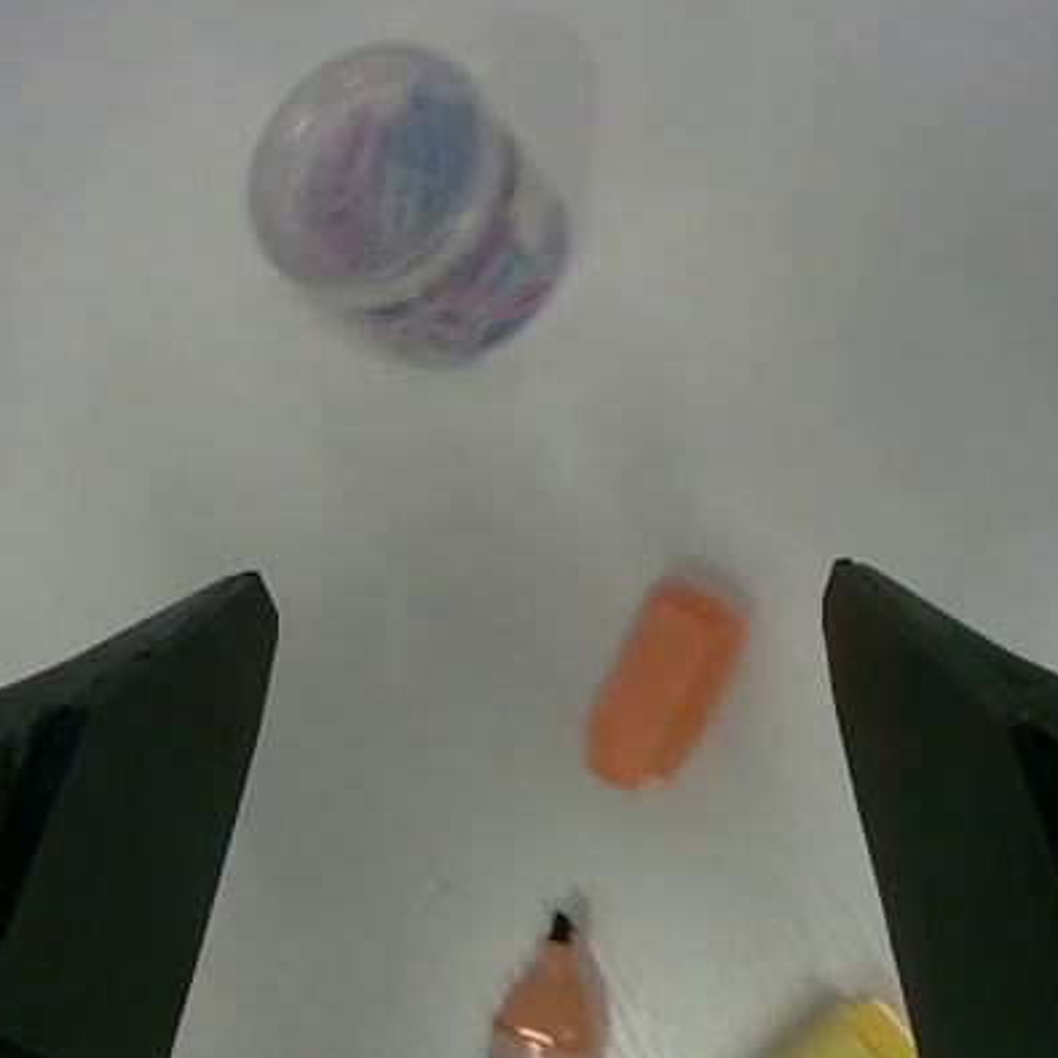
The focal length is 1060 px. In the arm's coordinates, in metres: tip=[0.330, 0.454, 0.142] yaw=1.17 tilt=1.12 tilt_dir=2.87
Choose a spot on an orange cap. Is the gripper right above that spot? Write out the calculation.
Orange cap: pixel (660, 695)
Where the gripper would land: (665, 632)
Offset right in the image: about -0.002 m
Offset up in the image: about -0.014 m
Image right, in the arm's axes = (cos(yaw), sin(yaw)) = (cos(1.17), sin(1.17)) = (0.390, 0.921)
Image up, in the arm's axes = (-sin(yaw), cos(yaw)) = (-0.921, 0.390)
Move = offset right * image right + offset up * image up = -0.002 * (0.390, 0.921) + (-0.014) * (-0.921, 0.390) = (0.012, -0.007) m
Target = tip + move = (0.330, 0.454) + (0.012, -0.007) = (0.342, 0.447) m
Length of the move = sqrt(0.012^2 + (-0.007)^2) = 0.014 m
Lined up (within 0.02 m)? 0.014 < 0.02, so yes
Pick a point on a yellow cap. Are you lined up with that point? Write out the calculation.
Yellow cap: pixel (855, 1048)
Where the gripper would land: (665, 632)
Offset right in the image: about 0.035 m
Offset up in the image: about -0.083 m
Image right, in the arm's axes = (cos(yaw), sin(yaw)) = (cos(1.17), sin(1.17)) = (0.390, 0.921)
Image up, in the arm's axes = (-sin(yaw), cos(yaw)) = (-0.921, 0.390)
Move = offset right * image right + offset up * image up = 0.035 * (0.390, 0.921) + (-0.083) * (-0.921, 0.390) = (0.090, 0.000) m
Target = tip + move = (0.330, 0.454) + (0.090, 0.000) = (0.420, 0.454) m
Length of the move = sqrt(0.090^2 + 0.000^2) = 0.090 m
Lined up (within 0.02 m)? 0.090 >= 0.02, so no
